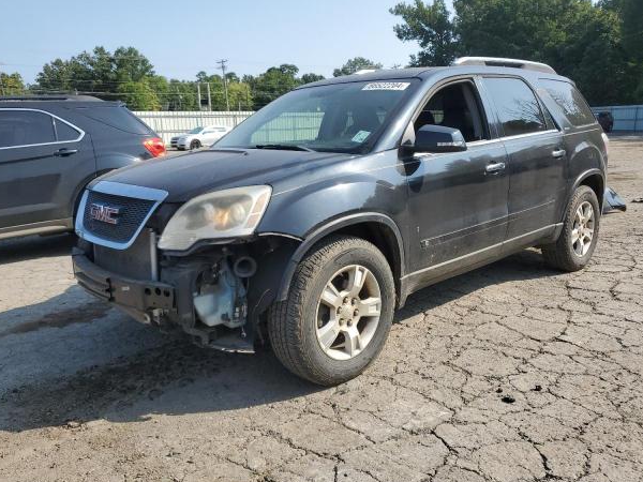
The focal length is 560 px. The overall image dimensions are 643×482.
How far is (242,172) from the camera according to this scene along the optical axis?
315 cm

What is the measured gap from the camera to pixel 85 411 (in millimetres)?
3118

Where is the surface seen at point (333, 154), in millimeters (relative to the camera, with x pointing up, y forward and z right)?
(537, 3473, 76)

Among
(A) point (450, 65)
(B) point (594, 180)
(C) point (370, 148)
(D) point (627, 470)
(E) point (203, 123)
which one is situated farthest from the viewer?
(E) point (203, 123)

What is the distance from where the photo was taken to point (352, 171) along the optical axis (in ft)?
10.9

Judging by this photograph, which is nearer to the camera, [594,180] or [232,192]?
[232,192]

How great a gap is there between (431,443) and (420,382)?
0.63 m

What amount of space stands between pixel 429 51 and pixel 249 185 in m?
68.6

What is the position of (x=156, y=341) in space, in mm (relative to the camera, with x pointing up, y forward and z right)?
(-729, 4057, -1197)

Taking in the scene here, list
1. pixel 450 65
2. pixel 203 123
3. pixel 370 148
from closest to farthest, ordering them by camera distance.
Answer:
pixel 370 148
pixel 450 65
pixel 203 123

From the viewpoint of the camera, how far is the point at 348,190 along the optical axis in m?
3.23

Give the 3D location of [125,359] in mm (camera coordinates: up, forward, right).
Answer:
(-803, 3783, -1327)

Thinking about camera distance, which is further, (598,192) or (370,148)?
(598,192)

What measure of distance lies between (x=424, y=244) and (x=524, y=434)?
1370 millimetres

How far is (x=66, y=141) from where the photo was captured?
6.69m

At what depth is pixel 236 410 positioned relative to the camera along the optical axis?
3.09 m

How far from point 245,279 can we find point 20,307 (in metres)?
2.97

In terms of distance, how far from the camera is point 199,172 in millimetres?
3211

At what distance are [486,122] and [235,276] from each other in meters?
2.46

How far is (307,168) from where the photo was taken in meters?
3.21

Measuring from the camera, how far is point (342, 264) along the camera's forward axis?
3.17 metres

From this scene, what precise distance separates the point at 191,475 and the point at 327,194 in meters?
1.58

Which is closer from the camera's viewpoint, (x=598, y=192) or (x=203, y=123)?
(x=598, y=192)
